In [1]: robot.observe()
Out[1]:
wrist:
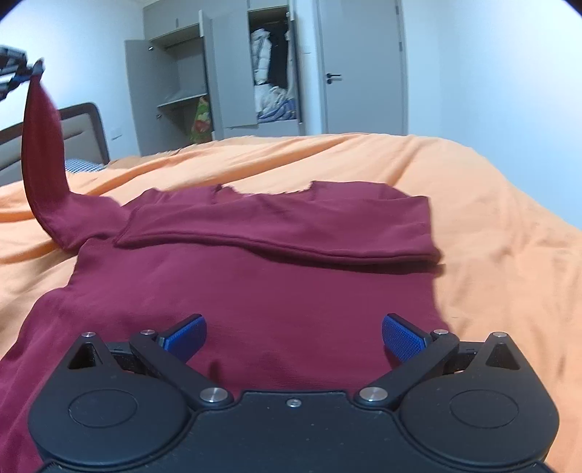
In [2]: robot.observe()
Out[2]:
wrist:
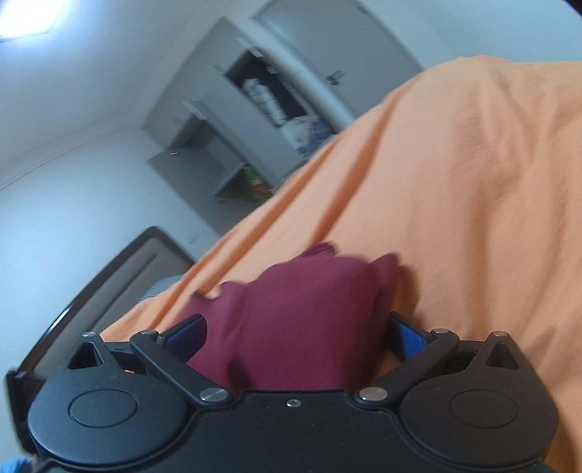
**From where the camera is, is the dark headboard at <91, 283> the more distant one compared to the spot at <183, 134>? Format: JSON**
{"value": false}

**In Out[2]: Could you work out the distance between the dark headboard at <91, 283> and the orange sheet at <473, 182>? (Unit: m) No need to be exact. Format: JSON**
{"value_m": 2.2}

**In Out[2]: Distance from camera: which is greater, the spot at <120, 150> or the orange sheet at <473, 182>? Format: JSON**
{"value": "spot at <120, 150>"}

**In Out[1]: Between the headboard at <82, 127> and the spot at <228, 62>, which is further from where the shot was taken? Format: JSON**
{"value": "spot at <228, 62>"}

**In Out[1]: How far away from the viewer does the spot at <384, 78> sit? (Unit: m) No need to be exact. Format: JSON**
{"value_m": 2.2}

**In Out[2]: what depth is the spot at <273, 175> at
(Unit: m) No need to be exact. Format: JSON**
{"value_m": 2.9}

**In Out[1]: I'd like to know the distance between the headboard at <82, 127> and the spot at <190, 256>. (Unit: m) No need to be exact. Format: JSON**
{"value_m": 2.2}

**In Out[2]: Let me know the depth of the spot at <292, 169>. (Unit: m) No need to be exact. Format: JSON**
{"value_m": 2.8}

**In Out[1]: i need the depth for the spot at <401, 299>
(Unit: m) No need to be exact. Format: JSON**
{"value_m": 0.2}

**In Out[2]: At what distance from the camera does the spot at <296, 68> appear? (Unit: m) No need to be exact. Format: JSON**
{"value_m": 2.3}

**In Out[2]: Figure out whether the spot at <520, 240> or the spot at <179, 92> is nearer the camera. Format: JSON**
{"value": "spot at <520, 240>"}

